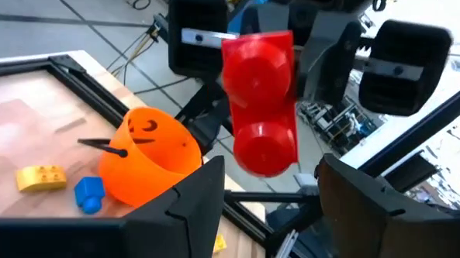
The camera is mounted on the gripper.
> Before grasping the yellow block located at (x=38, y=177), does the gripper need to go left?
yes
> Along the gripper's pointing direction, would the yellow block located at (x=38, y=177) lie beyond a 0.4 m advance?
no
